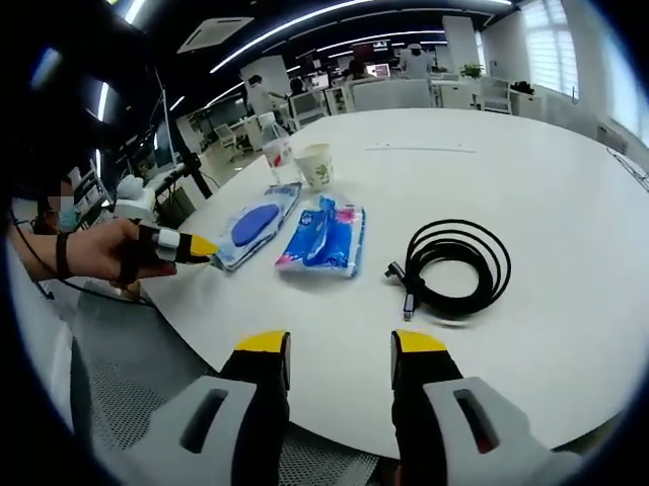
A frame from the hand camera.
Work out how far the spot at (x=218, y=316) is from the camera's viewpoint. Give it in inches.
approx. 9.7in
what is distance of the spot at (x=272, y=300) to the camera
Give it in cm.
approx. 24.8cm
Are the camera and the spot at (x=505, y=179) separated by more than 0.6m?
no
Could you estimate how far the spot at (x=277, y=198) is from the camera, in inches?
approx. 16.4in
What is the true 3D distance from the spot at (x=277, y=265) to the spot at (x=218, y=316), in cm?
approx. 11.2cm
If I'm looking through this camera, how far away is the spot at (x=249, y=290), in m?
approx. 0.269m
